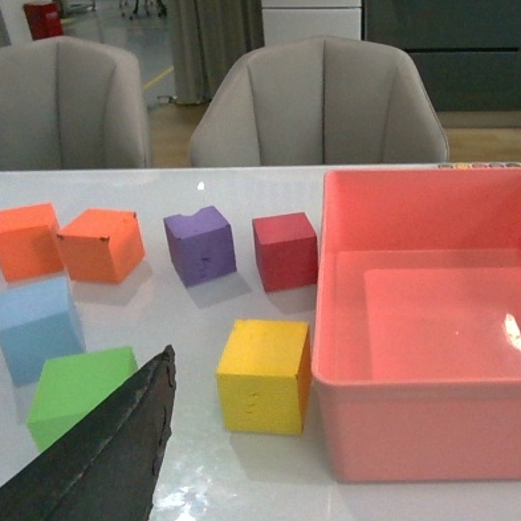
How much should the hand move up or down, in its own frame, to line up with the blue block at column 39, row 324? It's 8 inches down in the gripper's frame.
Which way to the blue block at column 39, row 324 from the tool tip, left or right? Hmm, left.
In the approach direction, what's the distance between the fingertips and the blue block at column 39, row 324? I'd say 10 inches.
